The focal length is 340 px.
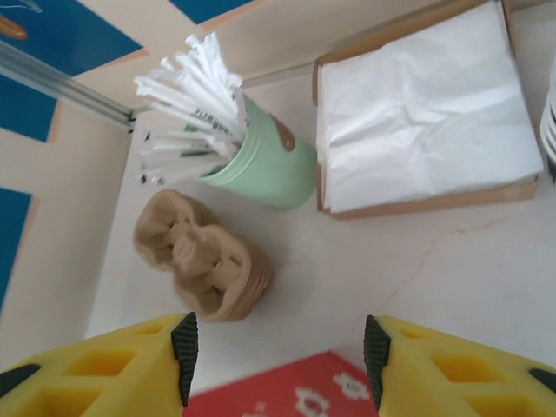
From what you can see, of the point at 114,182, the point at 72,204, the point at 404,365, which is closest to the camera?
the point at 404,365

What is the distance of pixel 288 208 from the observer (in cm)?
47.4

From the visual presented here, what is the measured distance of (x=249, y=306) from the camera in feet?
1.367

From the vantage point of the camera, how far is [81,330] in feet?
2.397

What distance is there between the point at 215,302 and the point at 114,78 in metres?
0.514

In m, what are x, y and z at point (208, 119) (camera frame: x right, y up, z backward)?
(-0.078, 0.104, -0.397)

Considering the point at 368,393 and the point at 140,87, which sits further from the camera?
the point at 140,87

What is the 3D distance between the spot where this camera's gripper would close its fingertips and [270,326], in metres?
0.381

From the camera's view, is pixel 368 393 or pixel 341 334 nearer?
pixel 368 393

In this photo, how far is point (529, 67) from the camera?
353 millimetres

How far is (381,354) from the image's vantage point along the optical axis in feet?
0.265

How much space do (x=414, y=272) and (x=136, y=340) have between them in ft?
1.150

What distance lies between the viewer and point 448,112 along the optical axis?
1.145 ft

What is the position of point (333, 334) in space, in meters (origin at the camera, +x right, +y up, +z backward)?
(0.068, -0.149, -0.406)

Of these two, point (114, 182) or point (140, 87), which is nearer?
point (140, 87)

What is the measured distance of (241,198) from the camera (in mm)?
534

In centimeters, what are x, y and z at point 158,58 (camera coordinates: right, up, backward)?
(-20.3, 25.9, -58.5)

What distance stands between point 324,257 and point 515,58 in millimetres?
290

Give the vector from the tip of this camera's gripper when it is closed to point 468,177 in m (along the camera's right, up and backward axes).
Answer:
(0.178, 0.062, -0.222)

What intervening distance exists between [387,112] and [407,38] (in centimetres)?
9.0

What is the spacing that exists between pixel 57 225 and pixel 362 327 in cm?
65.7

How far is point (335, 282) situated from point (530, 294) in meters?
0.194

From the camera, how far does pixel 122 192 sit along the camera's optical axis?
0.728m

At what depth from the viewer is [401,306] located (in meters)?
0.370

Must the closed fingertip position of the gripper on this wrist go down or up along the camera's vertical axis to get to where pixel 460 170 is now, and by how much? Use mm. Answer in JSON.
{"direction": "up", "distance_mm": 70}

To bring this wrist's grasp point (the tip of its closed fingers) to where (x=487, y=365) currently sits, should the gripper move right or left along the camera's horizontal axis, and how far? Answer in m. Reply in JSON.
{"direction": "right", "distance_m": 0.039}

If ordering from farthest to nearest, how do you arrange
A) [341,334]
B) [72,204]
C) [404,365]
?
[72,204] → [341,334] → [404,365]
